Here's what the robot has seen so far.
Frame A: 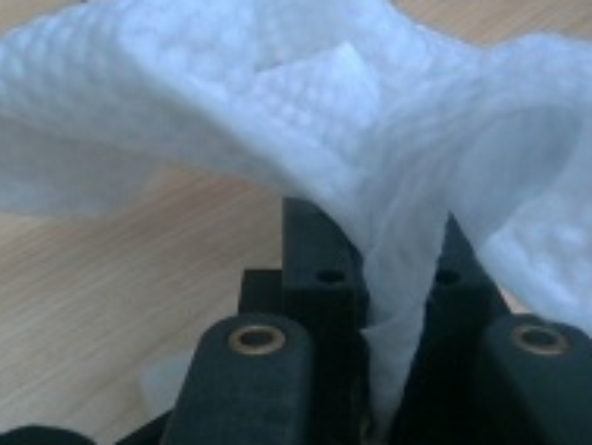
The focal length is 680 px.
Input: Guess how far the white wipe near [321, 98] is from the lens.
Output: about 9.6 centimetres
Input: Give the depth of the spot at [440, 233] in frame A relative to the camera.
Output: about 7.9 centimetres
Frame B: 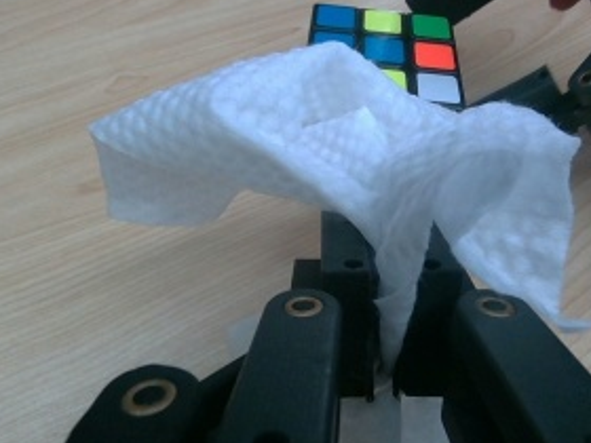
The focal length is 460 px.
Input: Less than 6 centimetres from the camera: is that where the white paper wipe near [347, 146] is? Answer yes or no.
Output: no
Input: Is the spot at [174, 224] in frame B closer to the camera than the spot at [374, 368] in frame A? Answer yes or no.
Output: no
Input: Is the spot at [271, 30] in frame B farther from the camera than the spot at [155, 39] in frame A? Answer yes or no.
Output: yes
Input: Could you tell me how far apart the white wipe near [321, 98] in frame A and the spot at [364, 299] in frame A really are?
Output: about 3.0 centimetres
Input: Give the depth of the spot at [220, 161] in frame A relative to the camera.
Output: about 9.6 centimetres
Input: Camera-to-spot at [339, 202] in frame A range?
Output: about 9.3 centimetres
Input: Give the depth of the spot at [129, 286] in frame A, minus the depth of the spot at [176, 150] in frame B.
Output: 6.0 centimetres
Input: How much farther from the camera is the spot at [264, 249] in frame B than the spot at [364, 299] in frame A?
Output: 9.6 centimetres
